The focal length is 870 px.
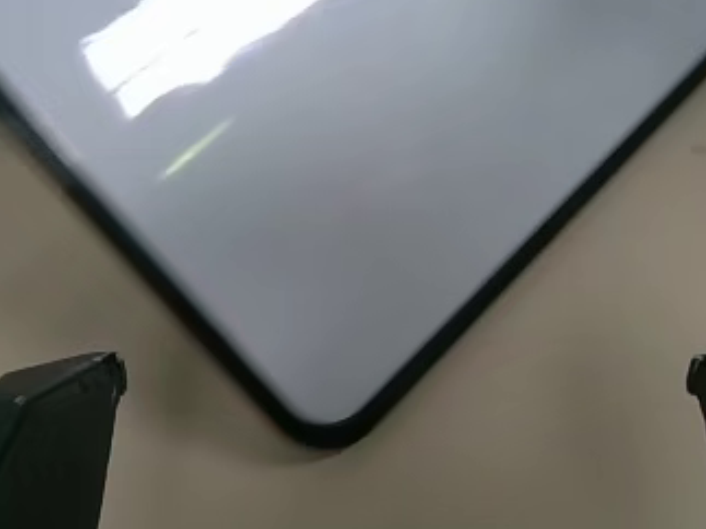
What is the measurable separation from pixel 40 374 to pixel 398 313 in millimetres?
70

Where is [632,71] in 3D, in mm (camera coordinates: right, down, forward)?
(53, -37, 166)

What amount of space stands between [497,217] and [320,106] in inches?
1.45

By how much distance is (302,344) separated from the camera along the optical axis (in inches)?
5.49

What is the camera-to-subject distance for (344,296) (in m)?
0.143

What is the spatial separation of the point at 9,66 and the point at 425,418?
87 millimetres

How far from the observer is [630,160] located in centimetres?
16.7

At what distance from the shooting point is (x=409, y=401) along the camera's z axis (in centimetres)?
14.8

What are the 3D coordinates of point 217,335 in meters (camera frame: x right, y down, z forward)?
(-0.021, 0.011, 0.136)

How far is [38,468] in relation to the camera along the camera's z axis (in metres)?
0.075

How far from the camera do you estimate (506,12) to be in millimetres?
159

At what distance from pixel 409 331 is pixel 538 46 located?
0.058m

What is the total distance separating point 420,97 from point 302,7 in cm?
2.5

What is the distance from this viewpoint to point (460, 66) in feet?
0.508

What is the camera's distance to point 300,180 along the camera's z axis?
144 mm

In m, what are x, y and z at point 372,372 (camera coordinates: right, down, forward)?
(0.003, 0.018, 0.143)

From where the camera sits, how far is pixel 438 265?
5.88 inches
